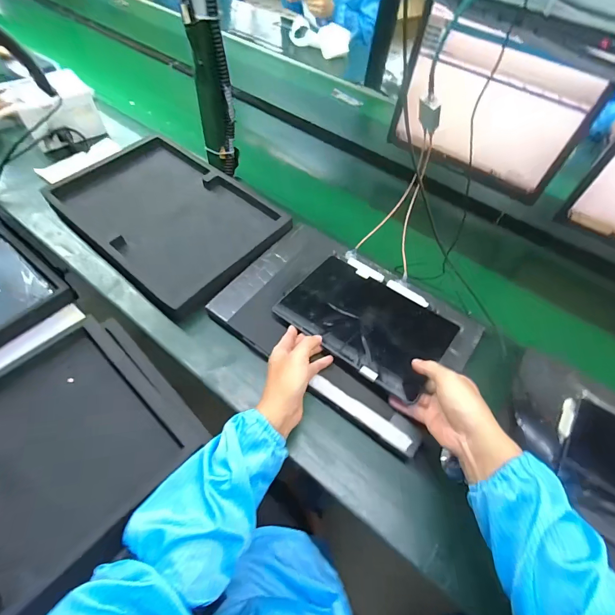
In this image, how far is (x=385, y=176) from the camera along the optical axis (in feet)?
3.118

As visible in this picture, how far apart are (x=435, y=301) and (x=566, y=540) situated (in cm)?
36.5

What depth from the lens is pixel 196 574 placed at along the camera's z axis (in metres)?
0.328

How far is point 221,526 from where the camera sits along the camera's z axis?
1.118ft

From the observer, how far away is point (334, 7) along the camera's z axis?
4.503 feet

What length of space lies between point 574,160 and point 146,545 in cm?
89.9

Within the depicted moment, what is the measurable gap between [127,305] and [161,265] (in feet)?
0.288

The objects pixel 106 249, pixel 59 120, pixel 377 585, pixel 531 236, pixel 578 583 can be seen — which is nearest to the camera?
pixel 578 583

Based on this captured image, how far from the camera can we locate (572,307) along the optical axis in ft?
2.767

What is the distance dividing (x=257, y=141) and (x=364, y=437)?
73.4 cm

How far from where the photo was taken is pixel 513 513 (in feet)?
1.090

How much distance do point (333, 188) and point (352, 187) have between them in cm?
5.5

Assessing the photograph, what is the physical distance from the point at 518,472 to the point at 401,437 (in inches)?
6.06

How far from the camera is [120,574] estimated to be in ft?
1.004

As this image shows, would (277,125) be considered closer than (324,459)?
No

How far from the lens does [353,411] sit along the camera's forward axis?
1.618ft

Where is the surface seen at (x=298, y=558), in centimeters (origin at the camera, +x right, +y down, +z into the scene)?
(-1.6, 42.2, 58.6)

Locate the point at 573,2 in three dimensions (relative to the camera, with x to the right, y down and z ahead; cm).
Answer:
(24.5, -28.0, 32.1)

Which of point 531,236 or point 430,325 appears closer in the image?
point 430,325

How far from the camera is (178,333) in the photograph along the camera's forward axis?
21.85 inches

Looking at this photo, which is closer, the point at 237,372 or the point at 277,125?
the point at 237,372

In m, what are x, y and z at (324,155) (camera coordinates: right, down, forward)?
(0.045, -0.407, 0.936)

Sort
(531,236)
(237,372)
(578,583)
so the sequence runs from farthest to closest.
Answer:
(531,236)
(237,372)
(578,583)
